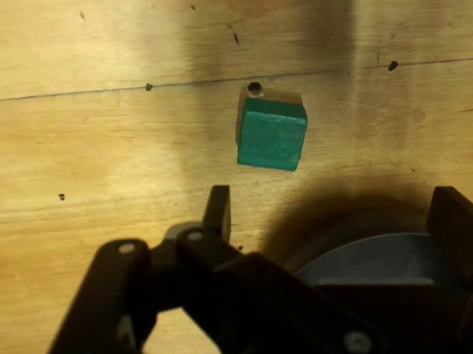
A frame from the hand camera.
Prompt: Tell me how far into the scene the block sits, measured from the camera. [centimeters] No need to be exact. Say it as you would aloud.
Response: twenty-one centimetres

Prompt: For this image, determine the depth of the bowl. [centimeters] No need to be exact. Say it as you would aloud.
Response: twenty-eight centimetres

Prompt: How wide is the block, for grasping purposes? [centimeters] No need to be exact. Say it as you would aloud.
Response: four centimetres

Prompt: What's the straight distance from the block seen at column 272, row 137 over to the bowl seen at column 374, row 258? [centimeters] No need to be exact. Say it as you would aloud.
Response: thirteen centimetres

